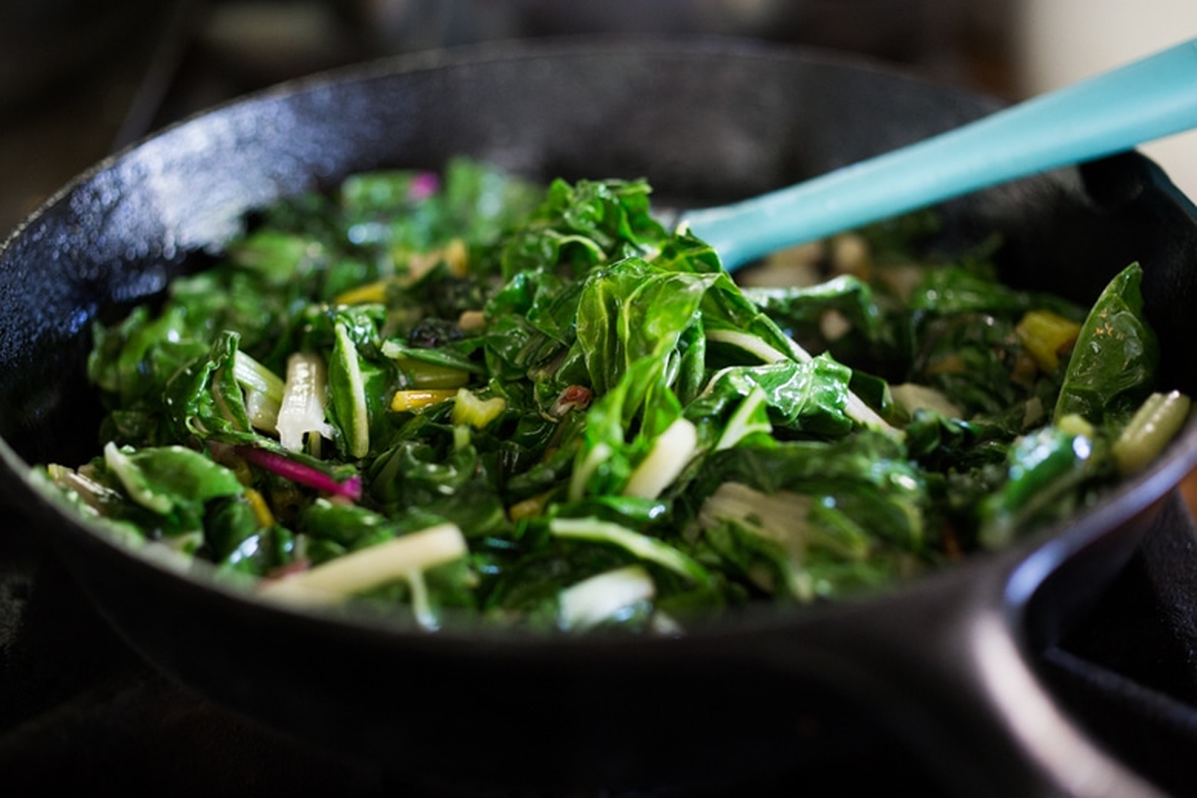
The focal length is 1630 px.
Not the pixel distance, the real one: how far is the wilted greens at column 599, row 405 from the spot at pixel column 689, row 445? Measure in inches. Number only. Answer: 0.8
What's the distance to the wilted greens from the camera position? Measure in inches. Number only. Answer: 12.5
So how far away from us is the spot at pixel column 728, row 330 in this picture? Measure in inches. Number only. Answer: 13.8
